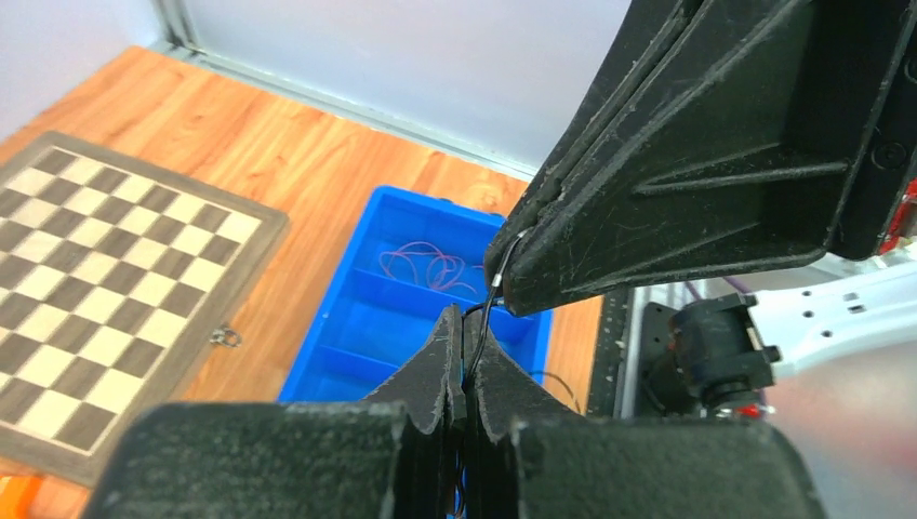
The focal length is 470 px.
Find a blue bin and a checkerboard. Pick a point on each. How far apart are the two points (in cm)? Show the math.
Blue bin: pixel (376, 316), depth ≈ 48.5 cm
Checkerboard: pixel (135, 248), depth ≈ 45.6 cm
Difference in the image plane ≈ 24.3 cm
Depth difference = 48.5 - 45.6 = 2.9 cm
Straight-line distance = sqrt(difference in the image plane^2 + depth difference^2) = sqrt(24.3^2 + 2.9^2) = 24.5 cm
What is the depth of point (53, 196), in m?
0.47
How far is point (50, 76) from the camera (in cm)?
54.8
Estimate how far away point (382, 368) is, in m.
0.41
